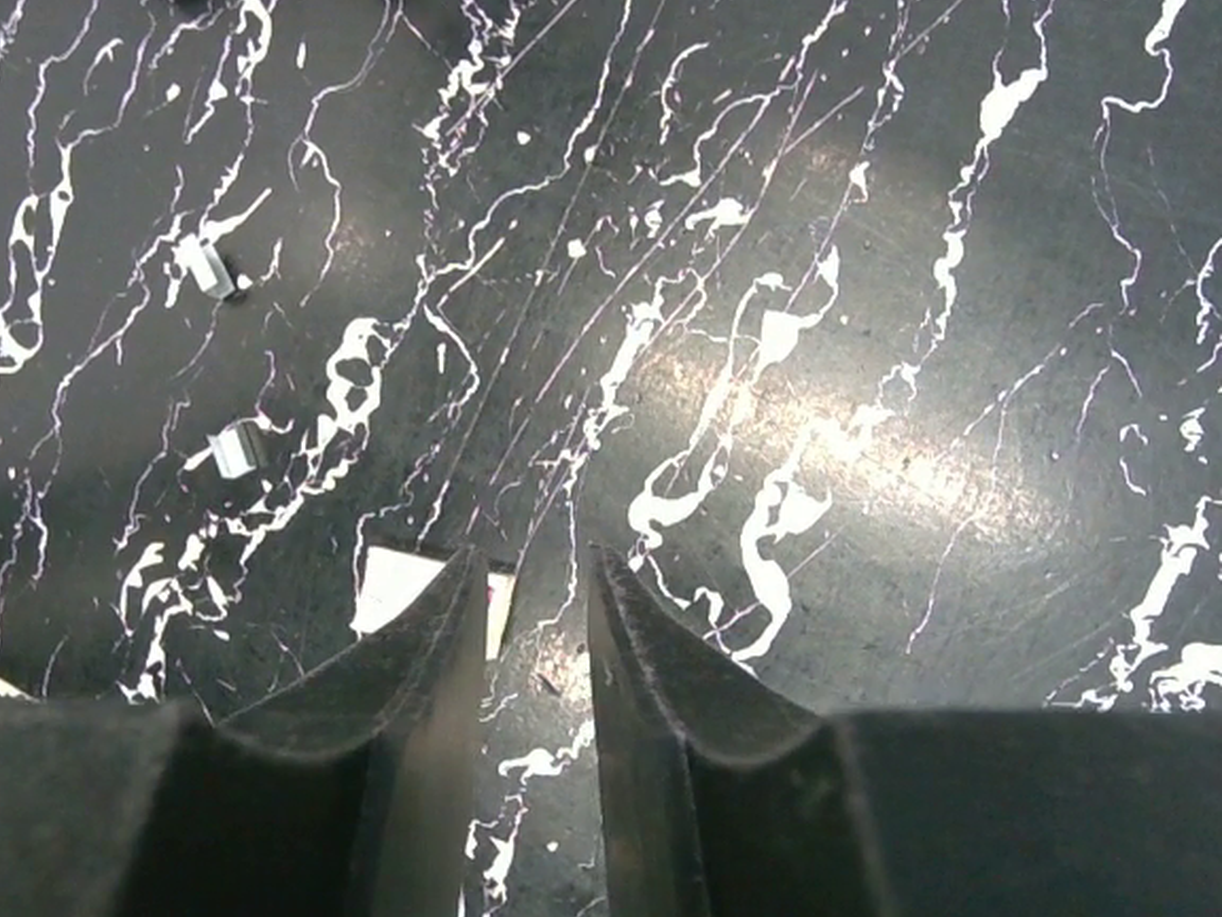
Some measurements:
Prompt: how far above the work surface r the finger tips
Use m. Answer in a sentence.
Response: To bring its tips level with the work surface, the hand must descend 0.155 m.

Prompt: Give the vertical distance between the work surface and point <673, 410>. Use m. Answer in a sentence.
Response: Relative to the work surface, the height of point <673, 410> is 0.000 m.

